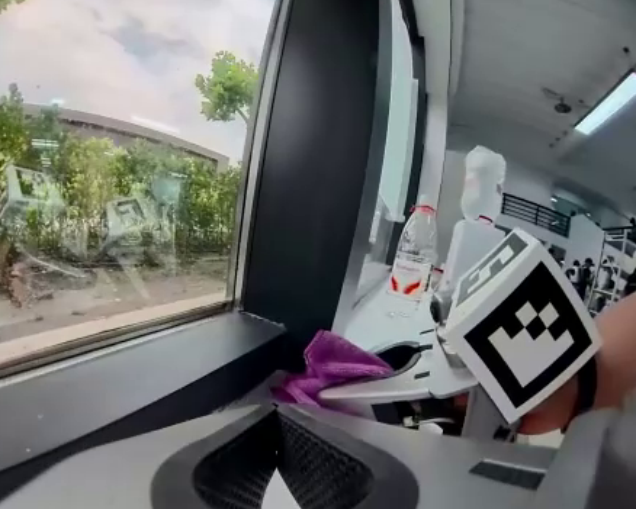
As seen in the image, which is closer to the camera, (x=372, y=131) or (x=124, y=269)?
(x=124, y=269)

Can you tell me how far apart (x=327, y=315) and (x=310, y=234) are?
85 millimetres

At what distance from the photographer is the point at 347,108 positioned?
0.219 m

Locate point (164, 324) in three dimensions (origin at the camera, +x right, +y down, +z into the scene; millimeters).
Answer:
(-144, 62, 167)

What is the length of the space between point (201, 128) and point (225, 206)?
0.087 m

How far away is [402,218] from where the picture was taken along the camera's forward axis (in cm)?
173.9

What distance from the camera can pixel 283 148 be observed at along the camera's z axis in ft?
0.799

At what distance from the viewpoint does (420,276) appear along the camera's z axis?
0.528m

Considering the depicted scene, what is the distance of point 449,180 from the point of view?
2.450 m

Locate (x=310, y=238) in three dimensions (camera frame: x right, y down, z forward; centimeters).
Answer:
(-0.8, -1.7, 22.9)

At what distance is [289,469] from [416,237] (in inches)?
21.76

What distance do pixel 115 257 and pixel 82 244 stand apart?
2.9cm

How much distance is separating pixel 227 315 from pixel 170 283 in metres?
0.075

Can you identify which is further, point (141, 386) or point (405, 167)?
point (405, 167)

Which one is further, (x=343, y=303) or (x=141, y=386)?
(x=343, y=303)

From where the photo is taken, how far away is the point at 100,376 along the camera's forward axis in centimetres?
8.3

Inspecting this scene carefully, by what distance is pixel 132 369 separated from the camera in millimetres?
102

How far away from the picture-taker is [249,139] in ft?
0.826

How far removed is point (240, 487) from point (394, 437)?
6.3cm

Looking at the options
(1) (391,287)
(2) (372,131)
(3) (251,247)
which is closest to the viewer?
(2) (372,131)

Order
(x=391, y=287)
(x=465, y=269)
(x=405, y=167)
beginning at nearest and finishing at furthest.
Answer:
(x=391, y=287)
(x=465, y=269)
(x=405, y=167)

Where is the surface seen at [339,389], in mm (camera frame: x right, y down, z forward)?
(18, 92, 136)

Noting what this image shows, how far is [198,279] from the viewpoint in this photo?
0.702 feet
